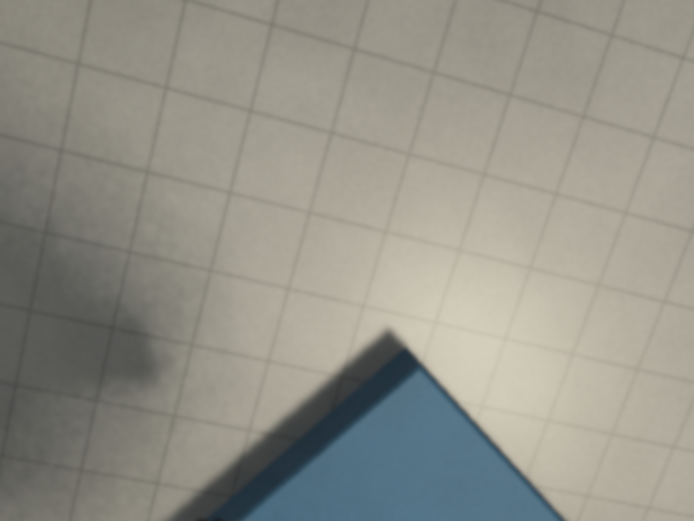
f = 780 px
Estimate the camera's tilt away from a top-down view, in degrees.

17°

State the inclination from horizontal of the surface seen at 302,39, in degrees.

0°

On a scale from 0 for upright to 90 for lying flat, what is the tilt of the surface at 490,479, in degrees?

90°

